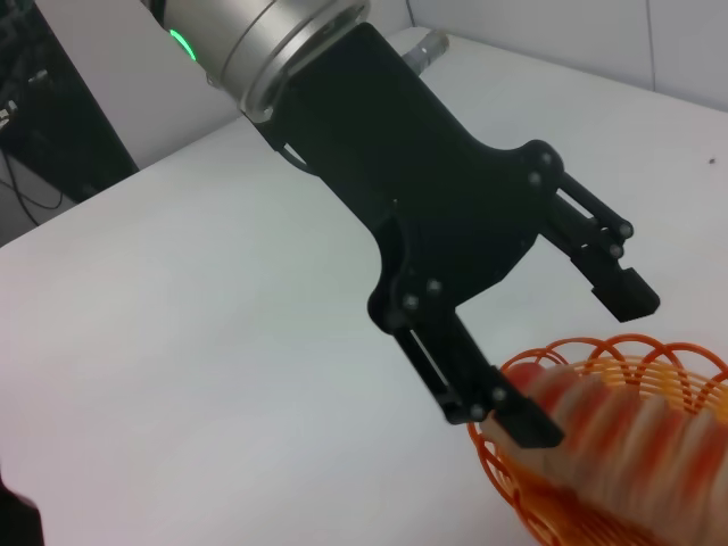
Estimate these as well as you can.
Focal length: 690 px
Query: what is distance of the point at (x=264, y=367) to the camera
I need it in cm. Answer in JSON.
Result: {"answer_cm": 49.4}
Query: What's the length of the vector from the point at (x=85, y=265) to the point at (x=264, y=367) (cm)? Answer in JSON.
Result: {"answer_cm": 31.7}
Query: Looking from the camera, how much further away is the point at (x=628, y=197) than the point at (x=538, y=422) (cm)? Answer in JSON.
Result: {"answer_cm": 27.4}
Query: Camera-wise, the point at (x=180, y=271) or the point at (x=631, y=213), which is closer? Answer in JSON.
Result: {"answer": "point at (x=631, y=213)"}
